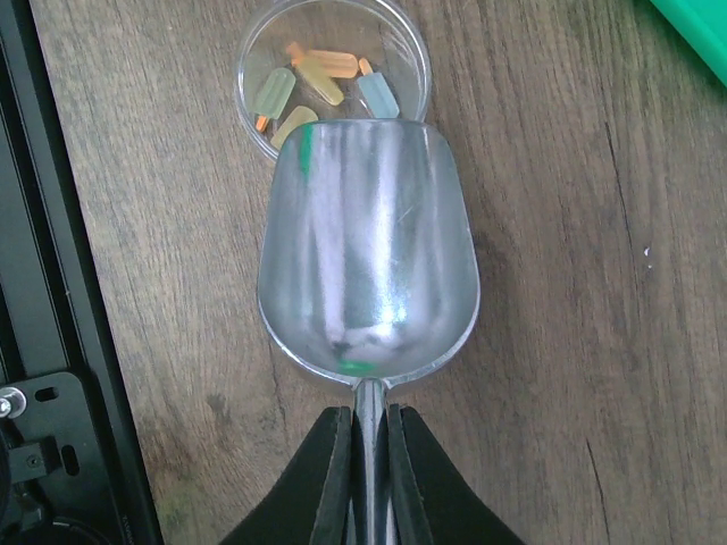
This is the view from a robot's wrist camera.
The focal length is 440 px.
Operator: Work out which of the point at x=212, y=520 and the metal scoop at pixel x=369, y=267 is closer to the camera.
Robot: The metal scoop at pixel x=369, y=267
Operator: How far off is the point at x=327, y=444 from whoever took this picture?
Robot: 73 mm
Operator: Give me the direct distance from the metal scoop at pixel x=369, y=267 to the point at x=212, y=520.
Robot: 206 mm
